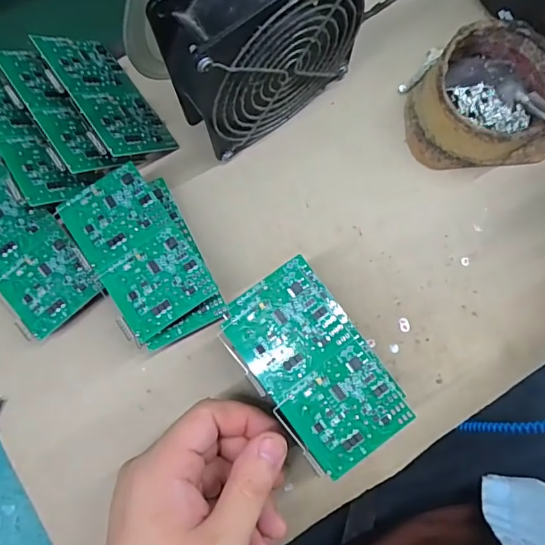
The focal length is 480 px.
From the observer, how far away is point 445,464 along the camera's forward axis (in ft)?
1.487

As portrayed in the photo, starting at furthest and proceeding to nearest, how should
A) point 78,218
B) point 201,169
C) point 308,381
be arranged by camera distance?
point 201,169
point 78,218
point 308,381

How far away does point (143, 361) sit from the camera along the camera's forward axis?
31.4cm

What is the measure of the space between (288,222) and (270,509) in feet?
0.592

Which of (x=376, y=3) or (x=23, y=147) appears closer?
(x=23, y=147)

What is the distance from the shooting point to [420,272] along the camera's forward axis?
32.5cm

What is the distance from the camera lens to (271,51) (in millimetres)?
257

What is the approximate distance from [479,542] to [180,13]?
0.390m

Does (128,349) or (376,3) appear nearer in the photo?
(128,349)

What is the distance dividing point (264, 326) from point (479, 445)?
30.5 cm

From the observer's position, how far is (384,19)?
353 millimetres

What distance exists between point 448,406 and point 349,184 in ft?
0.537

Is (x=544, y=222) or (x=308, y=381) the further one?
(x=544, y=222)

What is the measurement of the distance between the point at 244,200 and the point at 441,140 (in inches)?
5.70

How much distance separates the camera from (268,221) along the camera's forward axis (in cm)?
33.4

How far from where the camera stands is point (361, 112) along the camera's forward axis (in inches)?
13.74

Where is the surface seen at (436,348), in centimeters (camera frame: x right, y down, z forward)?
(10.7, 5.0, 31.5)

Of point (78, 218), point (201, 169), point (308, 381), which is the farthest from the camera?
point (201, 169)

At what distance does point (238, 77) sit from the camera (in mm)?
255

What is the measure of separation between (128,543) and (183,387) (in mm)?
99

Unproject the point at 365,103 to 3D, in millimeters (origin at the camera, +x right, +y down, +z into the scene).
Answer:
(67, -123, 349)

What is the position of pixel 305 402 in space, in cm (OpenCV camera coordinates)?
(1.8, 7.0, 26.1)

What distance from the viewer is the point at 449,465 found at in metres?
0.453
